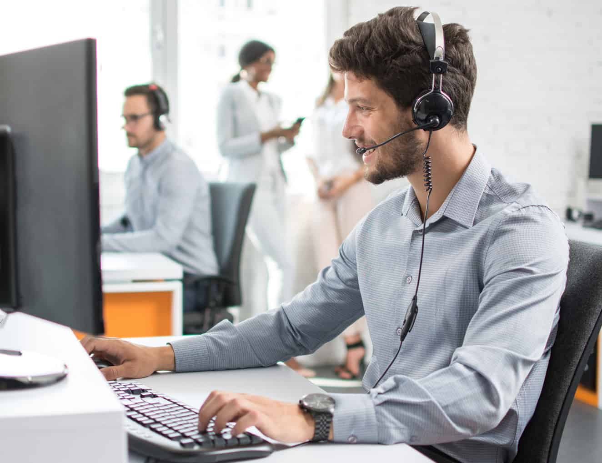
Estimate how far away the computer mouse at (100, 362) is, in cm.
116.2
